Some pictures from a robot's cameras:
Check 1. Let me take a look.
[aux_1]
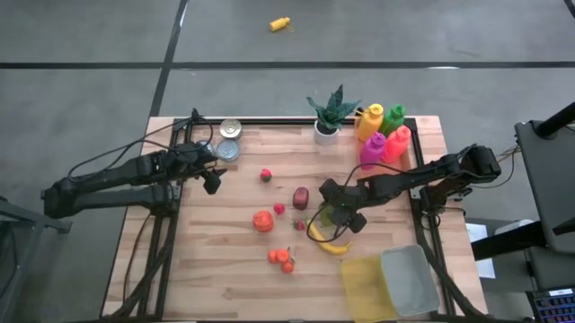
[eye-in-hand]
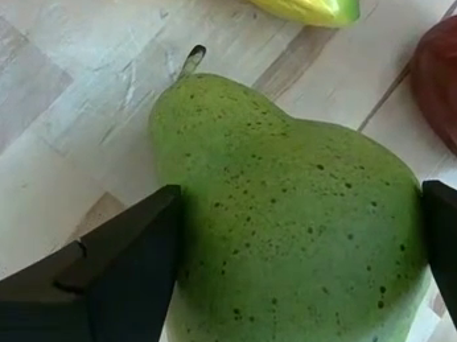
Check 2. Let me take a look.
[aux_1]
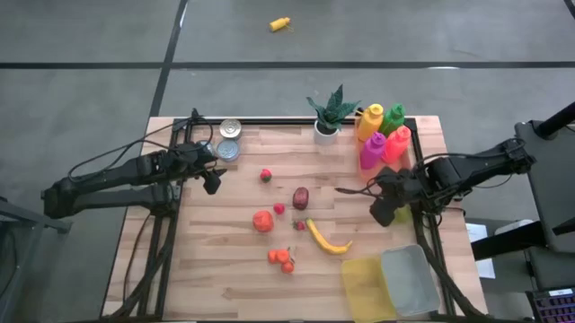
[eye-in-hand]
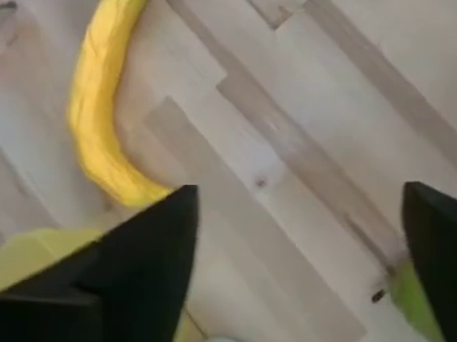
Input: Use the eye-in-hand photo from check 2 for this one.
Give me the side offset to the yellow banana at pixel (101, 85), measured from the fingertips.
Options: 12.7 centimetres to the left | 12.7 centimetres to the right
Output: 12.7 centimetres to the left
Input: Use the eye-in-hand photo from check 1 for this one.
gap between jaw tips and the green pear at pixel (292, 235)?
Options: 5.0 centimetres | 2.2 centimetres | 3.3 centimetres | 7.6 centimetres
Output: 2.2 centimetres
